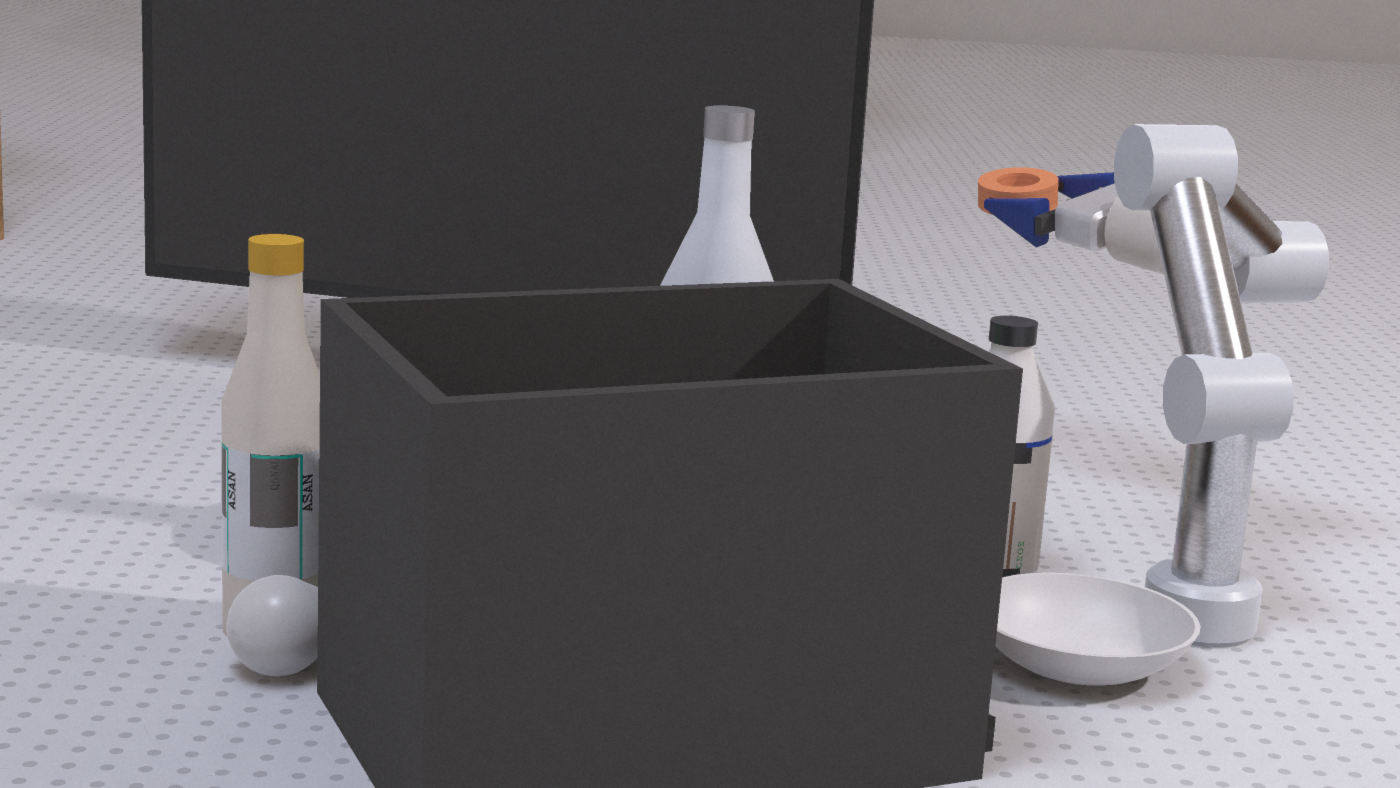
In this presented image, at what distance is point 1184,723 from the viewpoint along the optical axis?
118.9 cm

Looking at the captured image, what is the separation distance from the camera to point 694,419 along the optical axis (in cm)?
98.2

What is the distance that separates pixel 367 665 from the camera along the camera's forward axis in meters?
1.058

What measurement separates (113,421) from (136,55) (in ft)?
7.265

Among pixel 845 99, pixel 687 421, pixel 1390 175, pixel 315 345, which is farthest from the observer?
pixel 1390 175

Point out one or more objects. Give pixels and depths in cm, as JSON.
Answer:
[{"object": "bulb", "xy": [275, 625], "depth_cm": 115.2}]

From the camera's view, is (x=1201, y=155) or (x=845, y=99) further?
(x=845, y=99)

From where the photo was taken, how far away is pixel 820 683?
3.444ft

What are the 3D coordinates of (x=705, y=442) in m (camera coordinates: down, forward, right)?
(0.022, 0.988, 0.003)

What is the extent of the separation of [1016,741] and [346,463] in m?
0.388

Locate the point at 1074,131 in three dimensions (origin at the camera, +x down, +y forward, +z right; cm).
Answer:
(-42.1, 343.4, 60.1)

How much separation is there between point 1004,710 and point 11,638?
22.10 inches

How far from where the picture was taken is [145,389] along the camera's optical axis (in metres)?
1.712

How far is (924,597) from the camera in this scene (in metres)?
1.061

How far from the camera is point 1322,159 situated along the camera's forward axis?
129.56 inches

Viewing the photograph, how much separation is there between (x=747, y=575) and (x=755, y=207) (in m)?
0.659

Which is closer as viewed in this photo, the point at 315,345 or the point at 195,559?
the point at 195,559

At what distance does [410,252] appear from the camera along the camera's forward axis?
1706 mm
